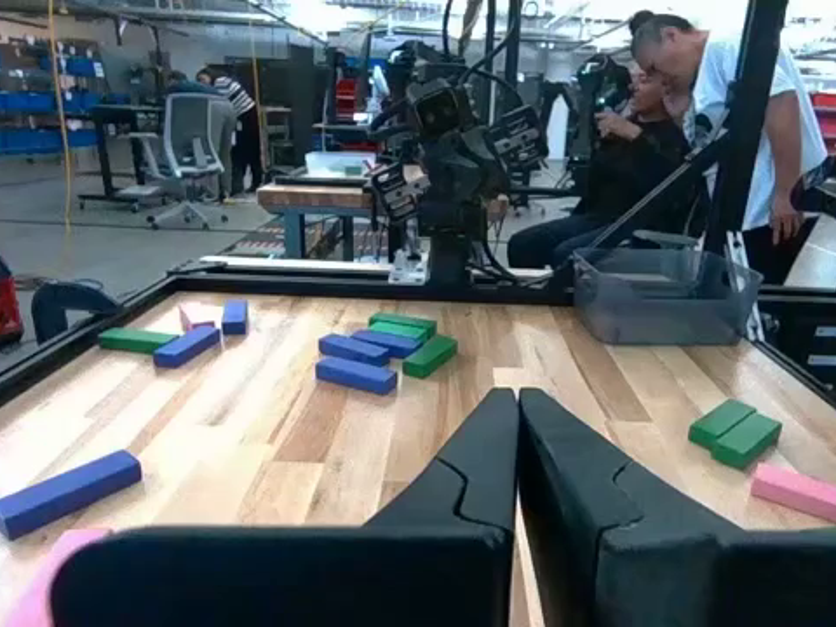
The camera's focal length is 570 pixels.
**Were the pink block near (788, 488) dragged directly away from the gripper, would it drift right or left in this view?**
Right.

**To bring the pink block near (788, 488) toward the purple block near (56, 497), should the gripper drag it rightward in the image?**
No.

